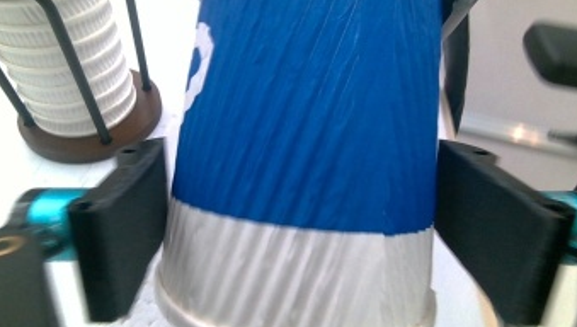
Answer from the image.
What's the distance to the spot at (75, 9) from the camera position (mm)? 202
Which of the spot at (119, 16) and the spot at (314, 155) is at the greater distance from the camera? spot at (119, 16)
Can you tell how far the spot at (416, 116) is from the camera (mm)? 76
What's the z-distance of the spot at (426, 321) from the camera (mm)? 83
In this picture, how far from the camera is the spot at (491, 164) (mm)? 88
